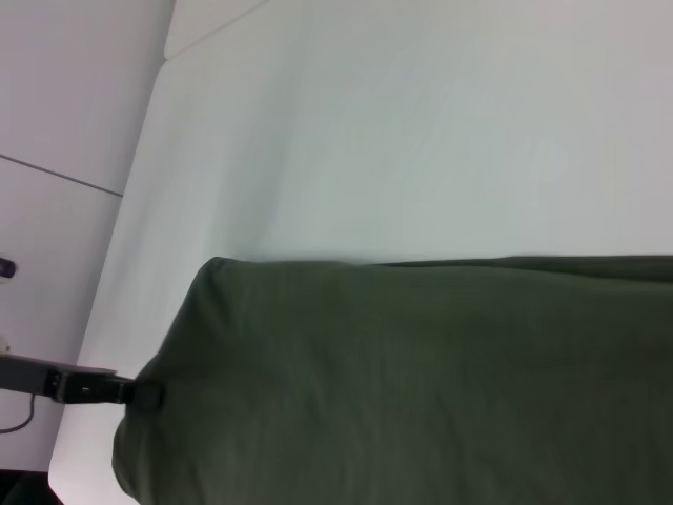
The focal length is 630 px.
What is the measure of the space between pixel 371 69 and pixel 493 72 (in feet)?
0.413

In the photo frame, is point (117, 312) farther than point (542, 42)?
Yes

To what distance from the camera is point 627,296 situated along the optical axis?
0.895ft

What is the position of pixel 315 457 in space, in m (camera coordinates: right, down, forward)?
(-0.017, 0.129, 0.408)

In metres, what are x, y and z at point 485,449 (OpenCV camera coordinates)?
(0.069, 0.093, 0.308)

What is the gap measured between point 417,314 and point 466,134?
0.364 feet

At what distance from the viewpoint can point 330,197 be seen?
0.479 metres

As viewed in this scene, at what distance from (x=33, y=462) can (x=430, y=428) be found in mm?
759

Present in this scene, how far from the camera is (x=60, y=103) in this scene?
886 mm

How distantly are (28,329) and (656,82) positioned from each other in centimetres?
84.0

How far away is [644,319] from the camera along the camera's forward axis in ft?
0.866

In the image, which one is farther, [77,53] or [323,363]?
[77,53]

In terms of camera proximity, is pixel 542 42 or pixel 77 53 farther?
pixel 77 53

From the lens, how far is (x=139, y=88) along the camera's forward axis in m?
0.951

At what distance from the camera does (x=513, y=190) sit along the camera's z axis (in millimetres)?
341

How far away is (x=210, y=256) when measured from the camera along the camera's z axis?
634 millimetres

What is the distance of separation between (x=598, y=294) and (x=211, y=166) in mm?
493

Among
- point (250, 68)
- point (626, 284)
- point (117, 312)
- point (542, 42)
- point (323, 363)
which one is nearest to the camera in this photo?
point (626, 284)

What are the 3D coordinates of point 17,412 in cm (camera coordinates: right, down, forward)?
(-44.5, 21.6, 88.0)

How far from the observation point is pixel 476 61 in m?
0.389

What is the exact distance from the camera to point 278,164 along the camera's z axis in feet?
1.854

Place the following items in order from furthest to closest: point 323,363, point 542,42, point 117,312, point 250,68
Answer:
point 117,312 → point 250,68 → point 323,363 → point 542,42

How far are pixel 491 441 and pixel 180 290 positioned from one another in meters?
0.443
